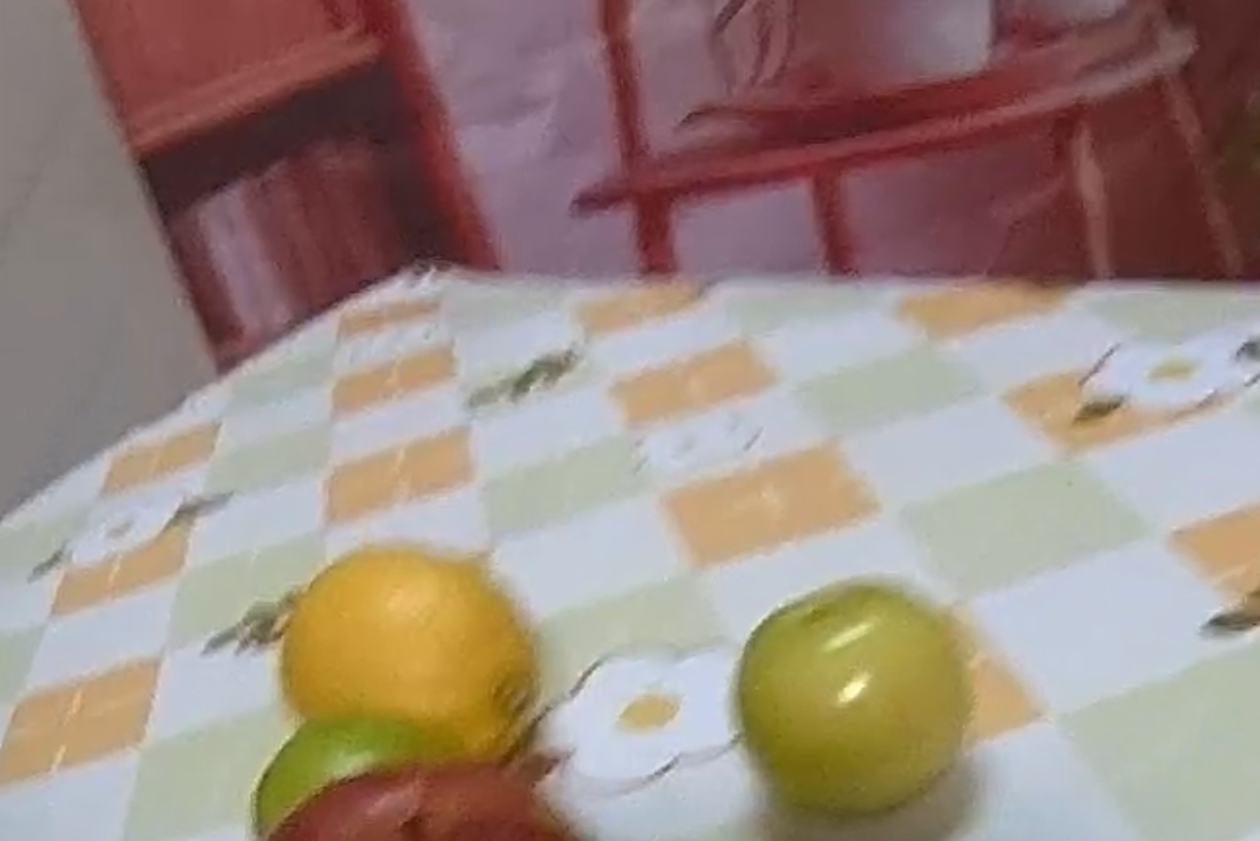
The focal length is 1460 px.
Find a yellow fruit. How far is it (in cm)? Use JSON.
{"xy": [410, 634], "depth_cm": 32.0}
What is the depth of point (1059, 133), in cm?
97.9
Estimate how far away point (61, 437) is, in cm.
132.0
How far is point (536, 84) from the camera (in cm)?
93.4
